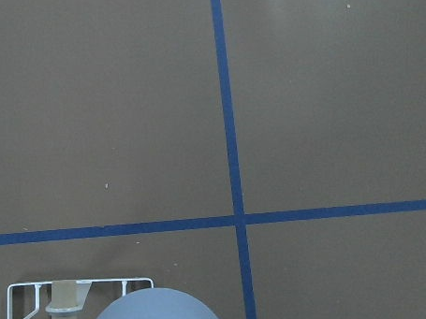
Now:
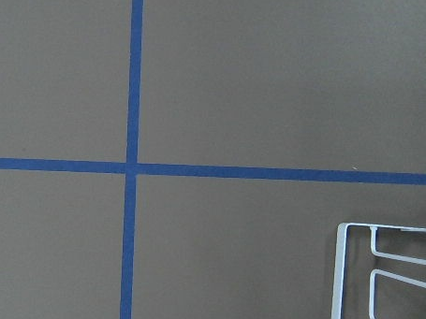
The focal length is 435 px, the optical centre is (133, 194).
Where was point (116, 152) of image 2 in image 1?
out of view
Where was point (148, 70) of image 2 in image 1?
out of view
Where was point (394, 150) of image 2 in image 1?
[62, 207]
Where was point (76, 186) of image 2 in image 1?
out of view
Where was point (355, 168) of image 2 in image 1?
[26, 229]
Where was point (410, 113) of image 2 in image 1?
[75, 172]
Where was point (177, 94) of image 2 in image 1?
out of view
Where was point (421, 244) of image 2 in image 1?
[94, 294]
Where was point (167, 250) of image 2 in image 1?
out of view
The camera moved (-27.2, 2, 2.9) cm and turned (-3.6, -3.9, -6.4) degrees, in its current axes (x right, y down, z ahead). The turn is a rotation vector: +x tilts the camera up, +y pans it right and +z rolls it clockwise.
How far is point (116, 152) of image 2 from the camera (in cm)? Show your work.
In image 1: out of view, so can't triangulate
Depth ≈ 39.4 cm
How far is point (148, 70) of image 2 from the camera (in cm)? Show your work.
In image 1: out of view, so can't triangulate
Depth ≈ 39.7 cm
